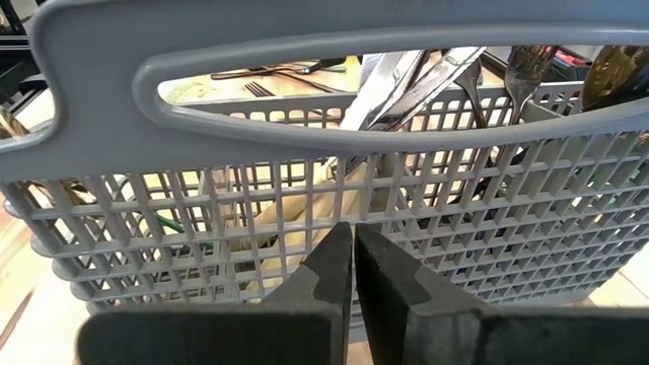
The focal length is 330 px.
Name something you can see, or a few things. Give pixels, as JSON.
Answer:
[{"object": "grey caddy", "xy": [303, 219]}]

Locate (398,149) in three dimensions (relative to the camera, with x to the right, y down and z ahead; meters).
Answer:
(0.024, -0.010, 0.106)

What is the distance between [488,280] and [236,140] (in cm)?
16.9

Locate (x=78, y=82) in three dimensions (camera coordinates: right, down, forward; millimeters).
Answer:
(-59, -24, 79)

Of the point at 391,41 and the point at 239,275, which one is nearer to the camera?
the point at 391,41

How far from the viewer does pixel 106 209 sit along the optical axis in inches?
4.31

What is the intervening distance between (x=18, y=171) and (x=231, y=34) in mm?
72

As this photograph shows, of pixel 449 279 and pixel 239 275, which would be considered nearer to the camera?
pixel 239 275

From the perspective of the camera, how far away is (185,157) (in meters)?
0.098

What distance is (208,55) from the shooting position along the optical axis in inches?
3.11

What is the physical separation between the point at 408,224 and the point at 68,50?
0.422 ft

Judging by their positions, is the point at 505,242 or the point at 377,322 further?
the point at 505,242

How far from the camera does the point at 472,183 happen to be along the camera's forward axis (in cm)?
13.5

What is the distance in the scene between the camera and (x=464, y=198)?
140mm

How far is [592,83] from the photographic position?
0.528ft

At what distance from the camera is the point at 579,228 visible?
0.577 feet

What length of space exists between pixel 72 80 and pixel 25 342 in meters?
0.215

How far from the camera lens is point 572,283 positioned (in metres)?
0.210
